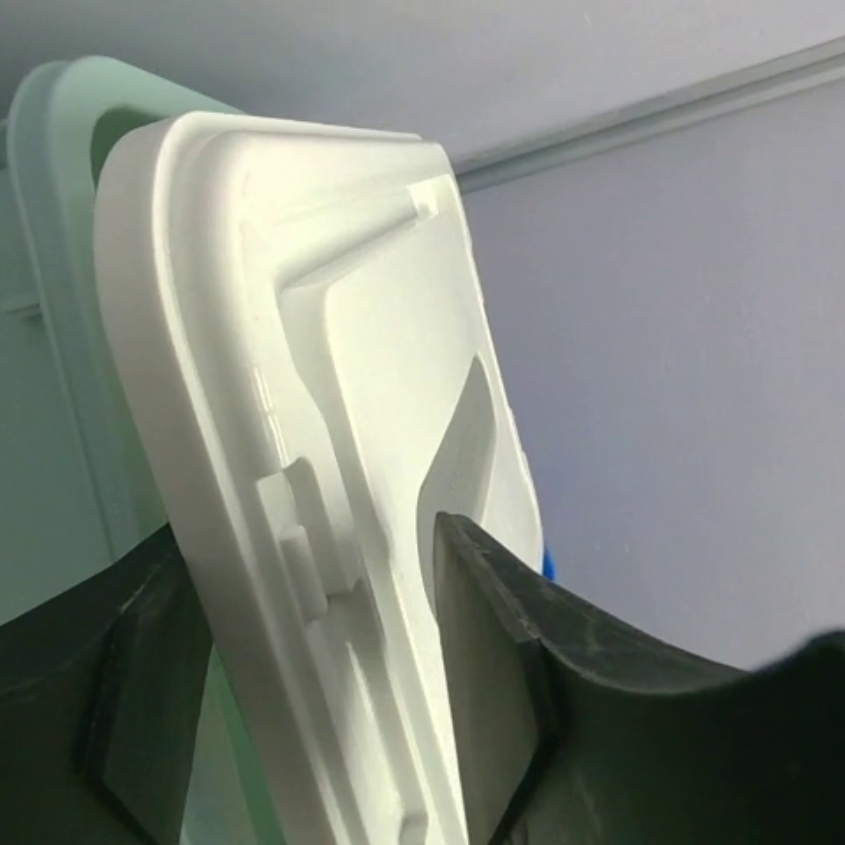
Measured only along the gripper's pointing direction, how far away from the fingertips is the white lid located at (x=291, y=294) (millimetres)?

21 millimeters

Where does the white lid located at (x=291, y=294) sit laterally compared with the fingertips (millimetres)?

Left: 5 millimeters

